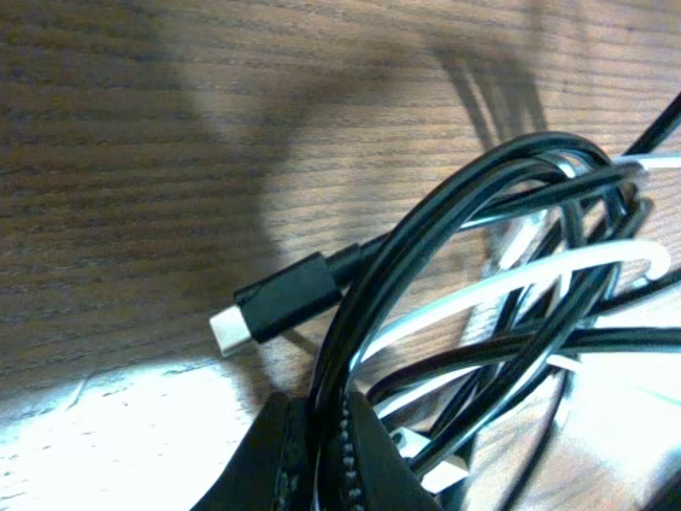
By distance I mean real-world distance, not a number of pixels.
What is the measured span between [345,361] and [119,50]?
0.227 ft

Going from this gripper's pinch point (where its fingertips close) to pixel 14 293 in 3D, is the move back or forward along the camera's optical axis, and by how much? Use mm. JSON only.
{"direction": "back", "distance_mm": 20}

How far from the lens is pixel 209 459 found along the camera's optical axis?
0.111 meters

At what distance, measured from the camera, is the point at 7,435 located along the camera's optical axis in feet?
0.267

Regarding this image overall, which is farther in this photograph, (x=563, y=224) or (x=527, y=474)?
(x=527, y=474)

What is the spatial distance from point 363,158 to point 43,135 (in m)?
0.067

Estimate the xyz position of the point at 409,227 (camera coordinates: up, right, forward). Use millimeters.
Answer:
(6, 14, 95)

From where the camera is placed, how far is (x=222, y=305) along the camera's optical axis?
0.100m

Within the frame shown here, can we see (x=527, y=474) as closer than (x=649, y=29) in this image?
No

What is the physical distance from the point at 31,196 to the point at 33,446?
0.048 meters

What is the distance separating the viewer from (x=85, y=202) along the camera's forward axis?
0.256 ft

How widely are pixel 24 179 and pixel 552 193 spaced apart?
109mm

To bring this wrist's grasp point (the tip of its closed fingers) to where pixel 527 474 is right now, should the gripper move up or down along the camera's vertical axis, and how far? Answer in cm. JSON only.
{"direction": "down", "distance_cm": 7.6}

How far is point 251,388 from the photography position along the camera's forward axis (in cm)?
11.2

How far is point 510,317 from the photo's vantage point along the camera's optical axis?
0.525 ft

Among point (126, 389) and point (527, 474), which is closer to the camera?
point (126, 389)

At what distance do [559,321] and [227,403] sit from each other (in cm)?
8.4

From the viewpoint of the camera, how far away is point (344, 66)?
101 mm

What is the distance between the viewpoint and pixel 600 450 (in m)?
0.292

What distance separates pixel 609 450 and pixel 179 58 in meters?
0.339

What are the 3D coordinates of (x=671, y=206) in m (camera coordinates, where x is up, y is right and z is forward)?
(0.025, 0.167, 0.239)

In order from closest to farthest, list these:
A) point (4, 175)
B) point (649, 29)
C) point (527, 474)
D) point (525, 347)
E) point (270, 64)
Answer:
point (4, 175) < point (270, 64) < point (525, 347) < point (649, 29) < point (527, 474)

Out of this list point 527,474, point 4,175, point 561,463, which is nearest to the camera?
point 4,175

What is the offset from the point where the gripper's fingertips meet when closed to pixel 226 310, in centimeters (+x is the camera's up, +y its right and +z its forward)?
(2.2, -2.0, 0.6)

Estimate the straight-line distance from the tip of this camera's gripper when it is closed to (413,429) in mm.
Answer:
68

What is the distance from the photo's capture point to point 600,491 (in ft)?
1.047

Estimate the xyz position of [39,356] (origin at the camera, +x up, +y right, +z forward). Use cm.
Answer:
(-1.8, -5.5, 8.1)
